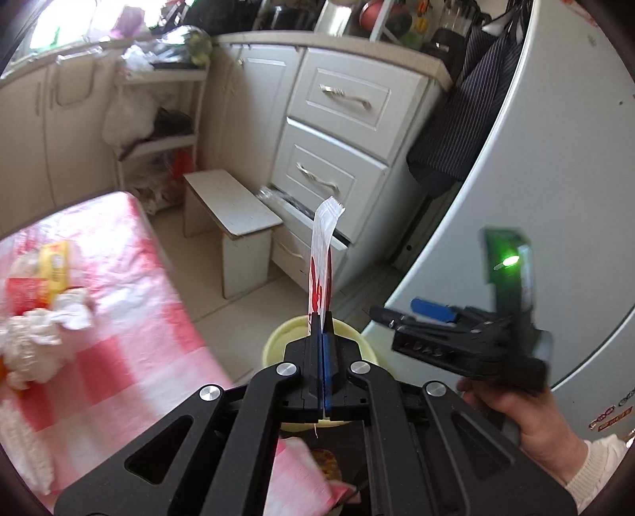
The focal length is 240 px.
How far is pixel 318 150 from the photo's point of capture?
1.875ft

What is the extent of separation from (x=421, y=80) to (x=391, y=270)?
34.40 inches

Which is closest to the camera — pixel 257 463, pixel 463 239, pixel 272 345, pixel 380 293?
pixel 257 463

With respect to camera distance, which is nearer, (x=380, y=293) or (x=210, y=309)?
(x=210, y=309)

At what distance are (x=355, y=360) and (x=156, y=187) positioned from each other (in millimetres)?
1060

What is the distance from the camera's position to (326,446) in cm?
46.7

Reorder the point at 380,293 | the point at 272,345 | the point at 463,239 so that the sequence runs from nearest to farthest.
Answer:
1. the point at 463,239
2. the point at 272,345
3. the point at 380,293

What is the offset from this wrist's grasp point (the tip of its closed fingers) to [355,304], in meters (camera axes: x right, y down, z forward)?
(0.143, 0.135, 0.755)

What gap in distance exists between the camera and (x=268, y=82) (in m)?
0.580

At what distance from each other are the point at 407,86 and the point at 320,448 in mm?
819

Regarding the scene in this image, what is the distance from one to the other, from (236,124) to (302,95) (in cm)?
31.8

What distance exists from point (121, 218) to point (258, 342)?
1.657ft

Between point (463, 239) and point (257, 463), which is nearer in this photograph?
point (257, 463)

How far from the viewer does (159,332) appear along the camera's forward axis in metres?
0.186

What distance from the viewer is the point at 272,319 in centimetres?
73.1

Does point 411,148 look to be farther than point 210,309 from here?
No

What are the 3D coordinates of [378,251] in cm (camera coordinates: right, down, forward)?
(24.2, -2.6, 92.6)

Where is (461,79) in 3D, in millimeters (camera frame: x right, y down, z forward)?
(335, -413, 374)

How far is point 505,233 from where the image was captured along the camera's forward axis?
12.2cm

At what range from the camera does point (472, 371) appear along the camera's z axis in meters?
0.119

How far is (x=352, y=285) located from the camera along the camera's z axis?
0.954 metres

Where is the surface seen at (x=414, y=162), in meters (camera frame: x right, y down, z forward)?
(0.222, -0.216, 0.492)

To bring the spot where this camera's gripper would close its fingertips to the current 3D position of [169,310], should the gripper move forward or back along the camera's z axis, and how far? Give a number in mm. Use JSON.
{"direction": "forward", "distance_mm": 75}

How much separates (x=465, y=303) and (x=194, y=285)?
741 mm

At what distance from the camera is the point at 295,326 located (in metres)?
0.450

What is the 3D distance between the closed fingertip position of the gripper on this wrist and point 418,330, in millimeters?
83

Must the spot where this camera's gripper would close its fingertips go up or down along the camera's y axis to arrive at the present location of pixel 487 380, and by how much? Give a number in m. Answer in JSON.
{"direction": "down", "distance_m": 0.047}
